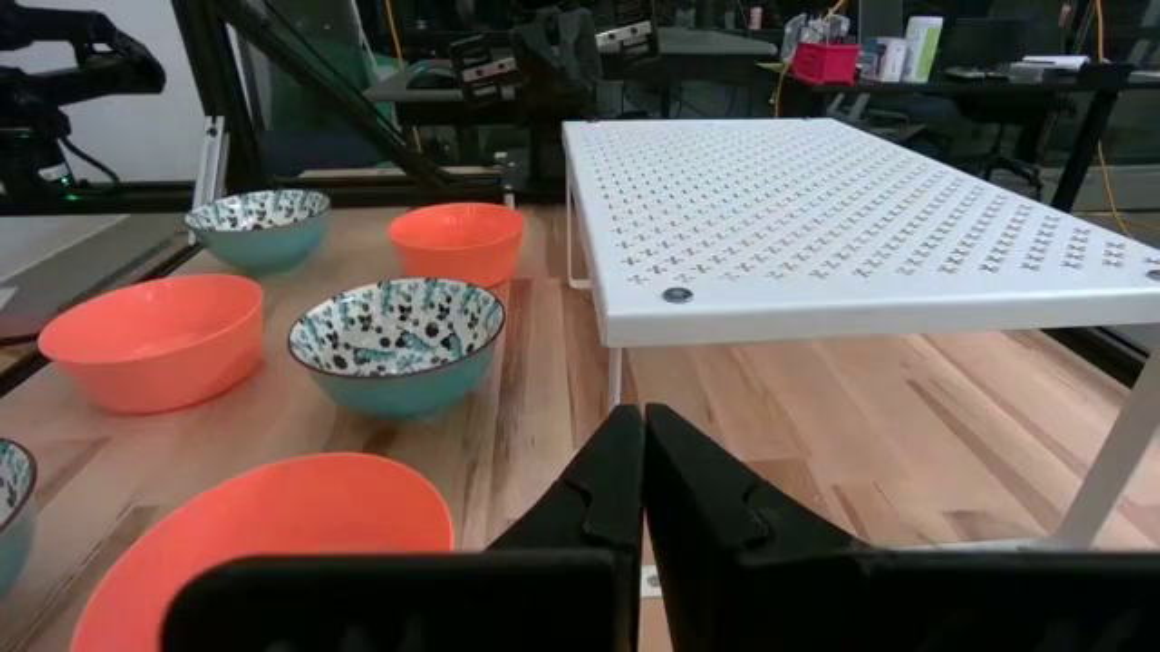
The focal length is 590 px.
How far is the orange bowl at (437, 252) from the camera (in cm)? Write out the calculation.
True span ≈ 11.4 cm
Edge pixels: (388, 231), (517, 249)
Apparent span = √((517 − 388)² + (249 − 231)²) = 130 px
Distance from the camera = focal length × true span ÷ apparent span = 590 × 11.4 ÷ 130 = 51.7 cm
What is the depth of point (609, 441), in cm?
8.7
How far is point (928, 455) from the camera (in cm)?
32.4
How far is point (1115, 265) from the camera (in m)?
0.212
